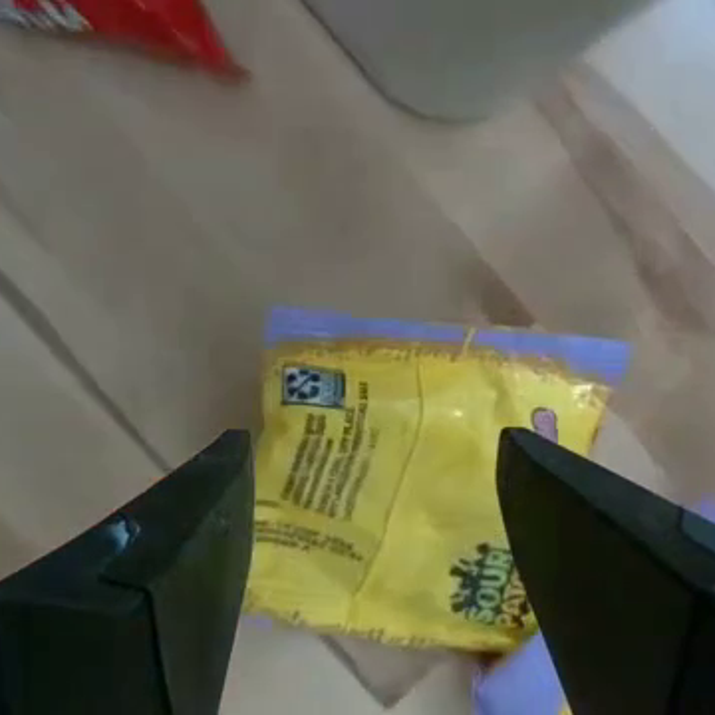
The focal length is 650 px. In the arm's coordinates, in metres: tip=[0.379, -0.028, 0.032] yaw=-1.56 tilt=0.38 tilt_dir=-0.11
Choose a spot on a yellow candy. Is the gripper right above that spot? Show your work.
Yellow candy: pixel (408, 495)
Spot straight below the gripper: (381, 448)
Error right in the picture ≈ 0.006 m
Error up in the picture ≈ -0.010 m
Picture right, in the arm's axes = (cos(yaw), sin(yaw)) = (cos(-1.56), sin(-1.56)) = (0.011, -1.000)
Picture up, in the arm's axes = (-sin(yaw), cos(yaw)) = (1.000, 0.011)
Move = error right × picture right + error up × picture up = 0.006 × (0.011, -1.000) + (-0.010) × (1.000, 0.011) = (-0.010, -0.006) m
Target = tip + move = (0.379, -0.028) + (-0.010, -0.006) = (0.369, -0.034) m
Distance to move = √((-0.010)² + (-0.006)²) = 0.012 m
Lined up (within 0.02 m)? 0.012 < 0.02, so yes
